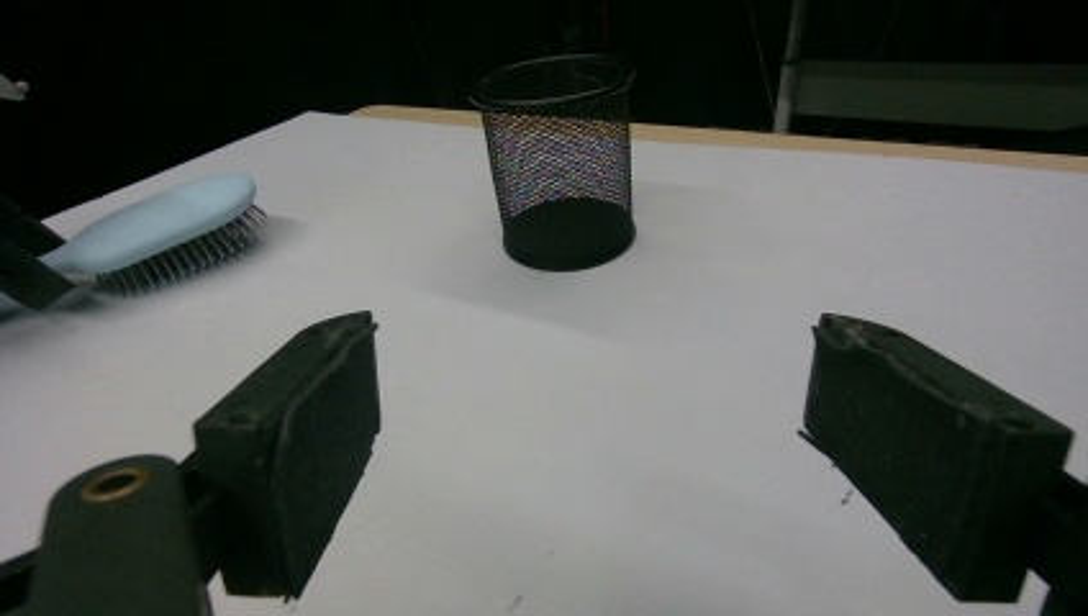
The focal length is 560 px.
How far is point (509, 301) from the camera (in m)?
0.306
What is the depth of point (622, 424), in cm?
22.8
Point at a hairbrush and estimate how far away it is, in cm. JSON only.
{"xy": [155, 224], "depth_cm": 34.8}
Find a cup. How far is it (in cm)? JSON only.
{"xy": [558, 155], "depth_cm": 28.3}
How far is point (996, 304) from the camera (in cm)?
26.2
